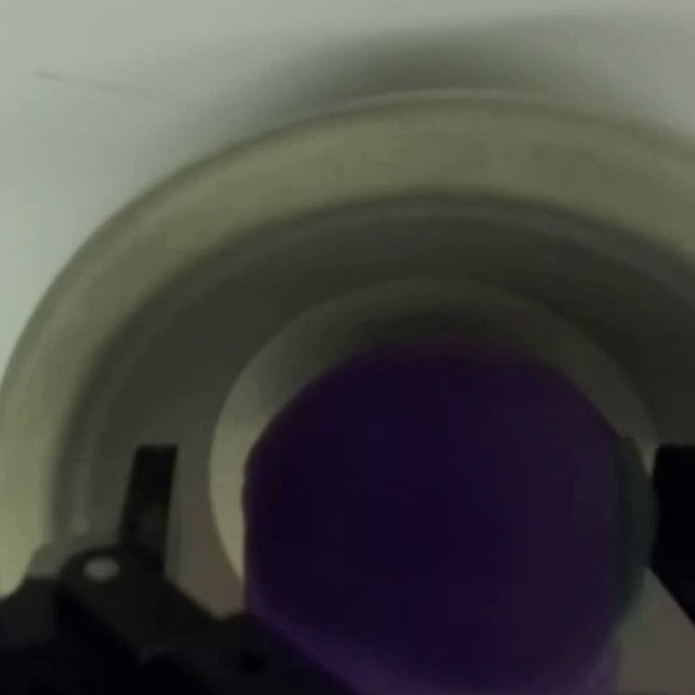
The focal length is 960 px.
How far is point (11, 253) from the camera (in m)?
0.20
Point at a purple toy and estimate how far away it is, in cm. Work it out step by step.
Location: (441, 520)
Endpoints: (246, 522), (651, 522)
Size in the image = 651 - 246 = 405 px
Physical size ≈ 6.3 cm
Depth = focal length × physical size / size in the image = 960 × 6.3 / 405 = 14.9 cm
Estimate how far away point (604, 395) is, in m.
0.17
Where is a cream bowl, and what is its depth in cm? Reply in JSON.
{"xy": [481, 148], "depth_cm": 14.2}
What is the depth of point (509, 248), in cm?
16.0
